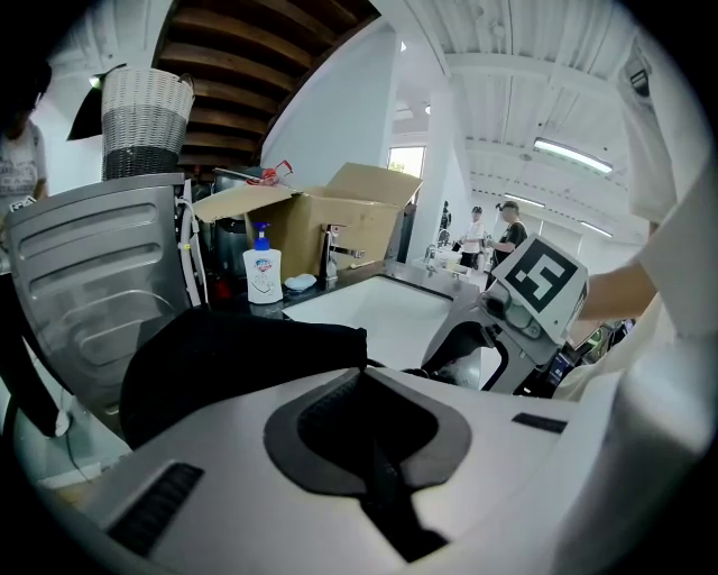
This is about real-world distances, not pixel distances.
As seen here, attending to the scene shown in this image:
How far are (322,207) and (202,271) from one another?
1.396 ft

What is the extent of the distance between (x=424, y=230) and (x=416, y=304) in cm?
142.3

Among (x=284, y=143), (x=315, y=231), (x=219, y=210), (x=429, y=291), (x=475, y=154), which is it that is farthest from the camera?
(x=475, y=154)

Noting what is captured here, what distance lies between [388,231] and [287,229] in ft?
1.632

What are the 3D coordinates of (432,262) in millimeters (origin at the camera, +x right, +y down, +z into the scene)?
(674, -229, 1496)

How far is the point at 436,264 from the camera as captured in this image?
1.514 meters

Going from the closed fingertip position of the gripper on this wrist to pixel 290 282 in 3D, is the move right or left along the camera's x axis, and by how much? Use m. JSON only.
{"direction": "left", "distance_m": 0.191}

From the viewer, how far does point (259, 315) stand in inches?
12.13

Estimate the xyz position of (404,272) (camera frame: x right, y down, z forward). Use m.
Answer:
(0.199, -0.065, 0.742)

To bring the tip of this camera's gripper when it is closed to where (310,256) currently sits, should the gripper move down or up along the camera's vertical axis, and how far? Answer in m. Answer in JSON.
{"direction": "up", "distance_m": 0.148}

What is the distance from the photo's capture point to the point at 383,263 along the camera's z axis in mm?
838

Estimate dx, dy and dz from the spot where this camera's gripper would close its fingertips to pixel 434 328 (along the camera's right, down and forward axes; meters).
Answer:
(0.179, 0.051, 0.287)

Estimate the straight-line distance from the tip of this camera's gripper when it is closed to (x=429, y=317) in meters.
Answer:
0.381

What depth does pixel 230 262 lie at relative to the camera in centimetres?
110.0

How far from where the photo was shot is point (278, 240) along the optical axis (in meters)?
0.529

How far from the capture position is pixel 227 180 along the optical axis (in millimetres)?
946

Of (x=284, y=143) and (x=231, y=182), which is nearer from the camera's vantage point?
(x=231, y=182)

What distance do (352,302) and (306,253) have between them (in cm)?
20.8

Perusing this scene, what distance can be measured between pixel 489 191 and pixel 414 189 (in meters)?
5.176

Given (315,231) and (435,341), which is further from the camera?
(315,231)

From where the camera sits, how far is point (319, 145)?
3.770ft

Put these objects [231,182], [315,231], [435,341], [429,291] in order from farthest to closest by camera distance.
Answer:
[231,182]
[429,291]
[315,231]
[435,341]

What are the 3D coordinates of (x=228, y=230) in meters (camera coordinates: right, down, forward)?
(-0.956, -0.407, 1.017)

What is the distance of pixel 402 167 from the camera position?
3.864 meters

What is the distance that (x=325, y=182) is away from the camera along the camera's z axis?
3.948ft

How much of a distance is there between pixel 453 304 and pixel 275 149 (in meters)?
2.277

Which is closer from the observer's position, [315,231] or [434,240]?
[315,231]
